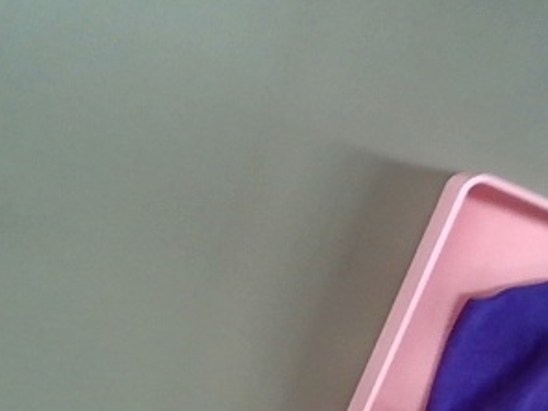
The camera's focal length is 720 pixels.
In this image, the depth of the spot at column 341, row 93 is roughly fifty-four centimetres.
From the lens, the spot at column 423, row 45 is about fifty-three centimetres away.
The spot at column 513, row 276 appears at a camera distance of fifty-five centimetres.
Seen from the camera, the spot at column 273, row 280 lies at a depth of fifty-seven centimetres.
